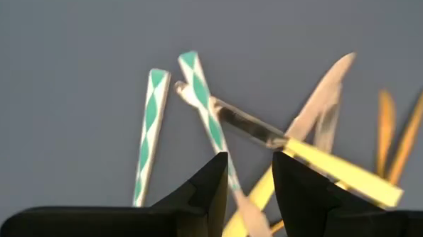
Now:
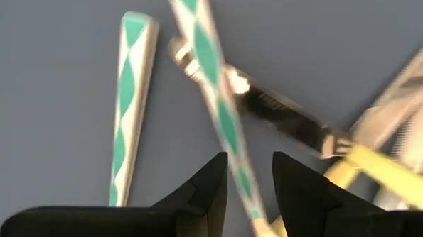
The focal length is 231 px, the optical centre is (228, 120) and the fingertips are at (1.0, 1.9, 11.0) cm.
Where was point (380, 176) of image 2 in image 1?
[309, 157]
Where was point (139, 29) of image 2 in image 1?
[161, 77]
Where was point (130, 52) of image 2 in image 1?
[154, 91]
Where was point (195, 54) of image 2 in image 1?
[193, 91]
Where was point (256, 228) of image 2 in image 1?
[237, 199]
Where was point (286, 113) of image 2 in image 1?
[247, 123]
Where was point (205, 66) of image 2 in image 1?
[199, 98]
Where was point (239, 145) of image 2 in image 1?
[222, 145]
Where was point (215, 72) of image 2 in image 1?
[205, 101]
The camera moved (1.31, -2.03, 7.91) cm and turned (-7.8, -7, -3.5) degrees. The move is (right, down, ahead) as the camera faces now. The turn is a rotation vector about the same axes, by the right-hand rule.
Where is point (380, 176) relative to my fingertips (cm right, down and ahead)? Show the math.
In image 1: (309, 157)
Lens distortion: small
Corrected for the turn = (309, 157) rotated by (7.8, 7, 3.5) degrees = (339, 132)
Shift in y = 132 − 176 = -44 px
Pixels from centre = 132 − 120 = 12 px
Depth = (focal length × move down − pixels from centre × move ahead) ÷ shift = (231 × (-2.03) − 12 × 7.91) ÷ (-44) = (-468.93 − 94.92) ÷ (-44) = -563.85 ÷ (-44) = 12.8 cm
Right of the camera ≈ 8.6 cm
Down from the camera ≈ 3.1 cm
From the fingertips = (right, down, depth) − fingertips = (8.6, 3.1, 12.8) − (1.0, 1.9, 11.0) = (7.6, 1.2, 1.8) cm
Is that point where the fingertips would close? no
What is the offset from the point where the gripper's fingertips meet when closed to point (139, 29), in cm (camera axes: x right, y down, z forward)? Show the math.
In image 1: (161, 77)
Lens distortion: small
Corrected for the turn = (161, 77) rotated by (7.8, 7, 3.5) degrees = (193, 42)
Shift in x = 193 − 139 = 54 px
Pixels from centre = 193 − 228 = -35 px
Depth = (focal length × move right − pixels from centre × move ahead) ÷ shift = (231 × 1.31 − (-35) × 7.91) ÷ 54 = (302.61 − (-276.85)) ÷ 54 = 579.46 ÷ 54 = 10.7 cm
Right of the camera = (x − centre x) × depth ÷ focal length = (139 − 228) × 10.7 ÷ 231 = -4.1 cm
Down from the camera = (y − centre y) × depth ÷ focal length = (29 − 120) × 10.7 ÷ 231 = -4.2 cm
From the fingertips = (right, down, depth) − fingertips = (-4.1, -4.2, 10.7) − (1.0, 1.9, 11.0) = (-5.1, -6.1, -0.3) cm
Is that point where the fingertips would close? no
